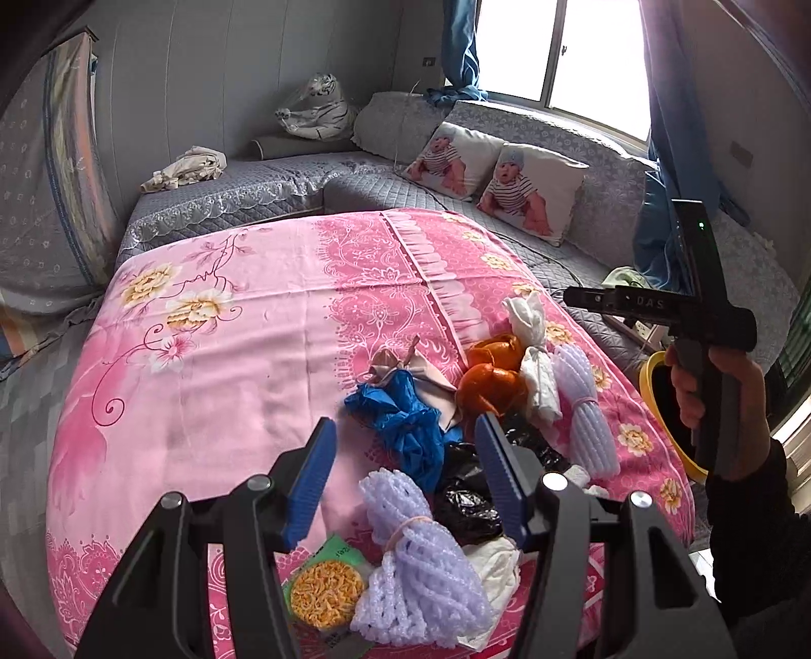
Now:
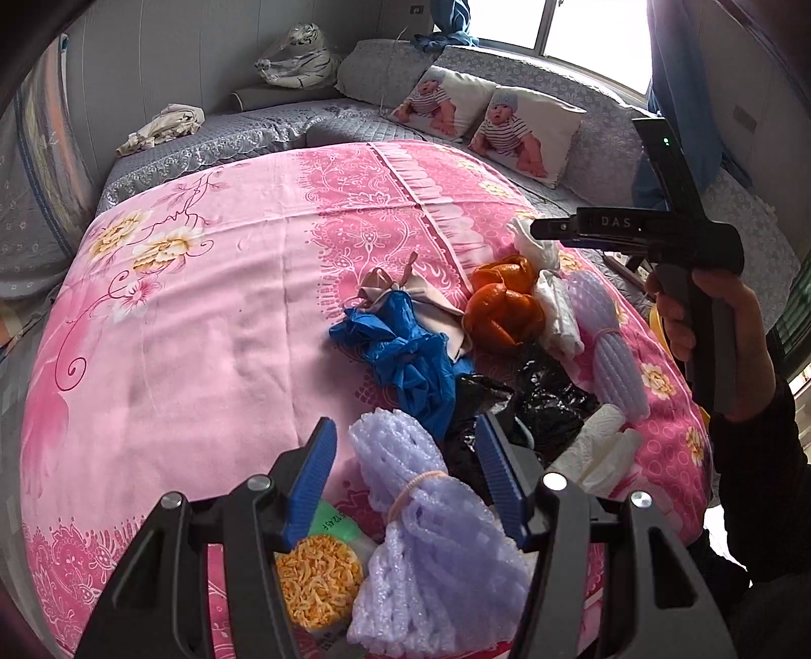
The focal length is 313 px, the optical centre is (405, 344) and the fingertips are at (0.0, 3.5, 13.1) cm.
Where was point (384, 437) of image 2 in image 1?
[385, 490]
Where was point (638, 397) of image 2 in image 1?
[607, 458]
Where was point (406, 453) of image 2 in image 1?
[401, 502]
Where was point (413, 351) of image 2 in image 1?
[412, 422]
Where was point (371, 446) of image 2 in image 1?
[375, 497]
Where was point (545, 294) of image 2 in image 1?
[528, 372]
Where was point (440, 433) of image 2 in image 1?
[430, 487]
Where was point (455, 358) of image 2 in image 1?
[446, 428]
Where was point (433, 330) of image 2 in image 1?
[429, 404]
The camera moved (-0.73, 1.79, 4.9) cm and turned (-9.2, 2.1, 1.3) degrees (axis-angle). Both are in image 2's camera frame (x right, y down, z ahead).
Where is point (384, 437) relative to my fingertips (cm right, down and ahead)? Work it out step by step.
Same point in image 1: (385, 490)
Lens distortion: small
Without the rotation = (385, 490) rotated by (9.2, -2.1, -1.3) degrees = (378, 433)
Shift in x = 378 − 384 = -6 px, too small to triangulate
Estimated depth ≈ 13.6 cm
Right of the camera ≈ -0.9 cm
Down from the camera ≈ 4.2 cm
Offset = (right, down, depth) − fingertips = (-0.9, 4.2, 13.6) − (0.0, 3.5, 13.1) = (-0.9, 0.7, 0.5) cm
Between the fingers? yes
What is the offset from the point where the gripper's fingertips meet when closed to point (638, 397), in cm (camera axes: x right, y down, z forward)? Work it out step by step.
Same point in image 1: (607, 458)
Lens distortion: too large to triangulate
Estimated depth ≈ 18.3 cm
Right of the camera ≈ 17.4 cm
Down from the camera ≈ 3.9 cm
Offset = (right, down, depth) − fingertips = (17.4, 3.9, 18.3) − (0.0, 3.5, 13.1) = (17.4, 0.4, 5.2) cm
Between the fingers? no
